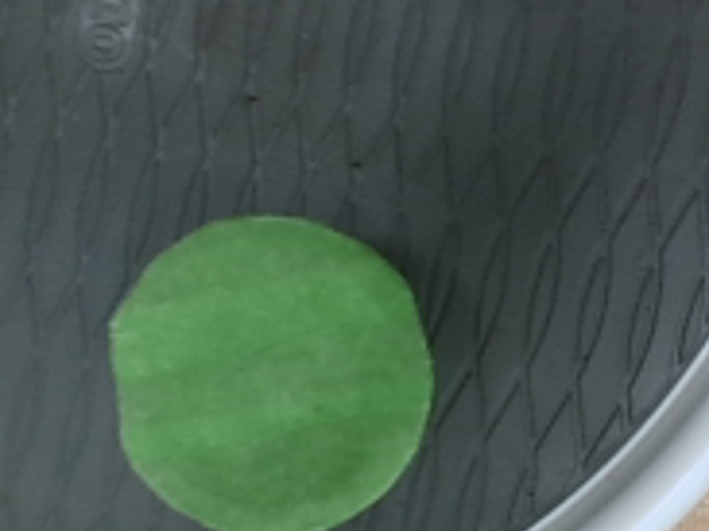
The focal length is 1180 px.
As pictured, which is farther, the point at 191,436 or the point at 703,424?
the point at 703,424

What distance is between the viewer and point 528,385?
0.23 meters

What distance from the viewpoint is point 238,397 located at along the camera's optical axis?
19.6cm

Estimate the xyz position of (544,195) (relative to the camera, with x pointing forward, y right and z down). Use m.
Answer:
(0.230, 0.037, -0.014)

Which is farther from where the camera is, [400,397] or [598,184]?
[598,184]

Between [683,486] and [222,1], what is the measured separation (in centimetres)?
12.7

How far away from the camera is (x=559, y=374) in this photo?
0.23m

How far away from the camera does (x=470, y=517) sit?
231mm

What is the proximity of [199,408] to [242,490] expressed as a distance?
15mm

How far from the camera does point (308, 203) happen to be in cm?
23.4

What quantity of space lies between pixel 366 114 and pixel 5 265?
7.7cm

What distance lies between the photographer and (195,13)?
0.23 meters

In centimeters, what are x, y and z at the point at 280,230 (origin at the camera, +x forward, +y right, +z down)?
(19.5, -1.2, -0.6)

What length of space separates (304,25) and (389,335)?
2.81 inches

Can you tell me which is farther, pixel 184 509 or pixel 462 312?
pixel 462 312

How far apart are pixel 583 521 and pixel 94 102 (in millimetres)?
125

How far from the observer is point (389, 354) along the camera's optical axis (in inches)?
7.63

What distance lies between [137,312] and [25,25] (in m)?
0.07

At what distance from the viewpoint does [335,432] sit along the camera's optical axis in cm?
19.5

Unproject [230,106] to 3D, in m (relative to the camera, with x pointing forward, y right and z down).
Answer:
(0.235, -0.024, -0.031)

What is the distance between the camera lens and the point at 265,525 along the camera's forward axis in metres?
0.19
